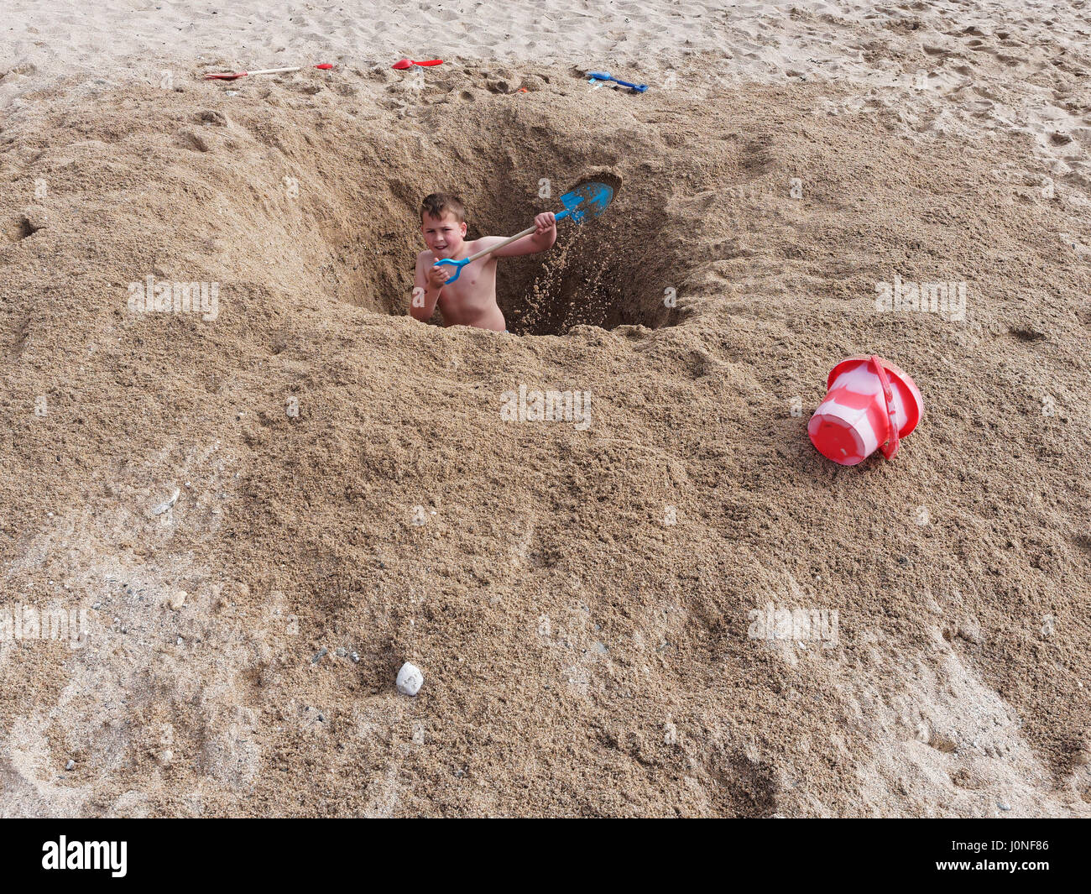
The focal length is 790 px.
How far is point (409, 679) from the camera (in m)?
1.883
